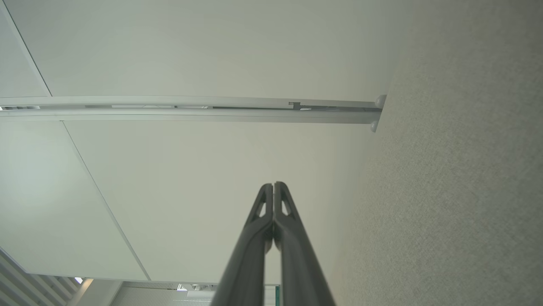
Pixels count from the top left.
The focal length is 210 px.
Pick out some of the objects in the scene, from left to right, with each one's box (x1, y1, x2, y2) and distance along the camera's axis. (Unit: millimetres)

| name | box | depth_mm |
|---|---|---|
| white partition panel | [4, 0, 413, 101] | 548 |
| white partition panel | [65, 121, 371, 283] | 834 |

